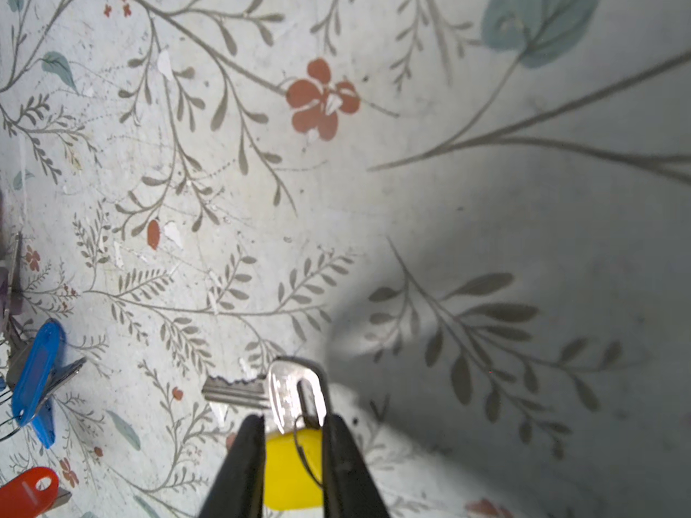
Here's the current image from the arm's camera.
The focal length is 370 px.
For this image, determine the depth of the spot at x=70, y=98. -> The z-distance from the camera to the spot at x=70, y=98 is 5.1 inches.
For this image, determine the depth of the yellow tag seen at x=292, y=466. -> The z-distance from the camera to the yellow tag seen at x=292, y=466 is 4.7 inches.
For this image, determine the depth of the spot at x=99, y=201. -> The z-distance from the camera to the spot at x=99, y=201 is 5.4 inches.
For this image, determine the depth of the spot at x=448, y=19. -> The z-distance from the camera to the spot at x=448, y=19 is 2.9 inches.
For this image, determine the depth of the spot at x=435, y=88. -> The z-distance from the camera to the spot at x=435, y=88 is 3.1 inches.
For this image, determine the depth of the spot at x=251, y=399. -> The z-distance from the camera to the spot at x=251, y=399 is 4.9 inches.
